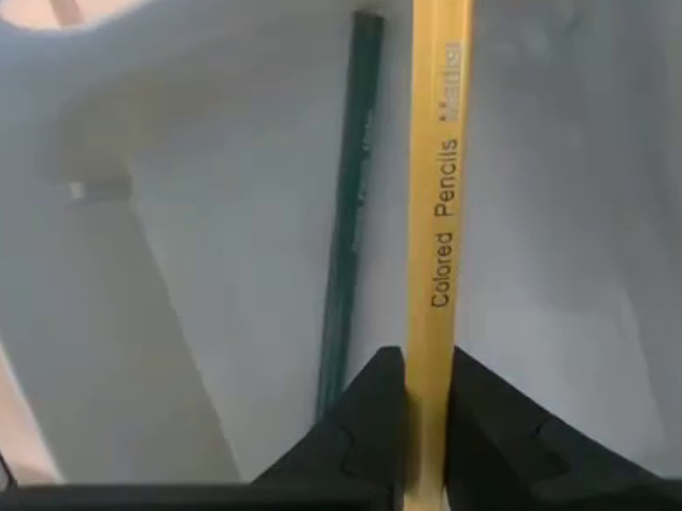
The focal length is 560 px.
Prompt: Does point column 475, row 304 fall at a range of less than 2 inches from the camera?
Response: no

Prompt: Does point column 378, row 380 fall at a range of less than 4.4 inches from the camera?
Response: yes

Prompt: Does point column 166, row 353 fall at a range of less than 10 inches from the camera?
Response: yes

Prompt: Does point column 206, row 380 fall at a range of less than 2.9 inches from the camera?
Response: no

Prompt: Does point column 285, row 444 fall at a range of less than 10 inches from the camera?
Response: yes

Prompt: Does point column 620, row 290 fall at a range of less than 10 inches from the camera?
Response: yes

